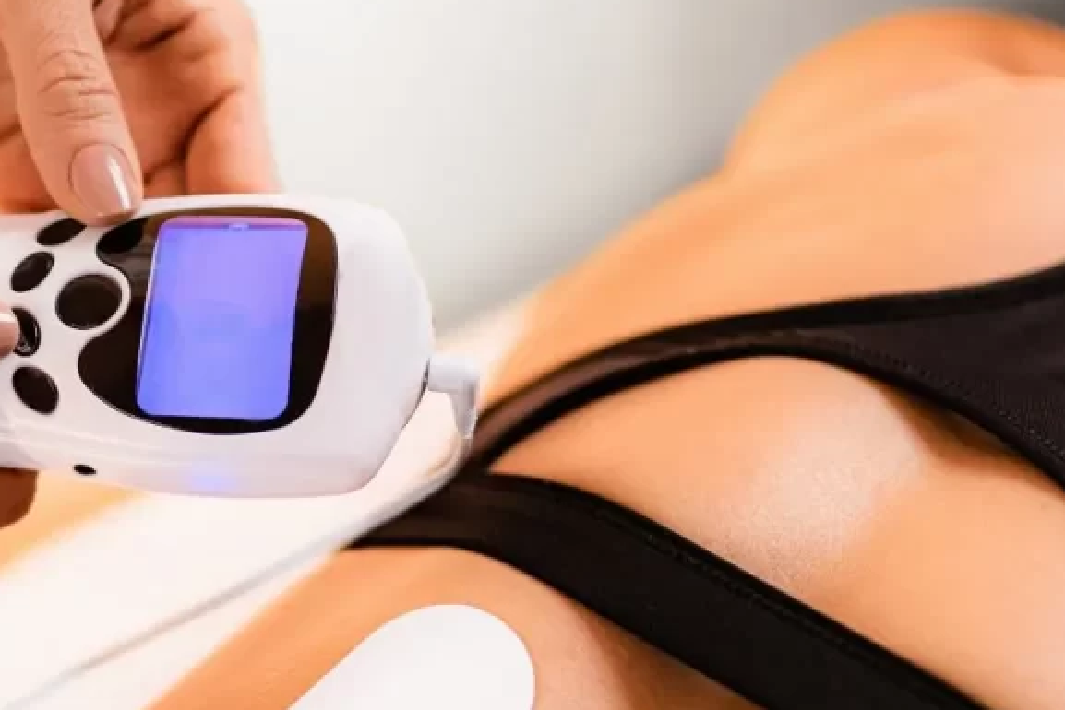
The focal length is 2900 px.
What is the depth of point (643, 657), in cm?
64.6
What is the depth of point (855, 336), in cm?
68.5
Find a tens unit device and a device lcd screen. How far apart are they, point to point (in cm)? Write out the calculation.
Tens unit device: at (133, 338), depth ~ 62.6 cm
Device lcd screen: at (220, 319), depth ~ 62.3 cm
Offset across the image ~ 1.9 cm
Depth offset = 62.6 - 62.3 = 0.3 cm
Distance = sqrt(offset across the image**2 + depth offset**2) = sqrt(1.9**2 + 0.3**2) = 1.9 cm
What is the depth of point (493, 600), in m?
0.648
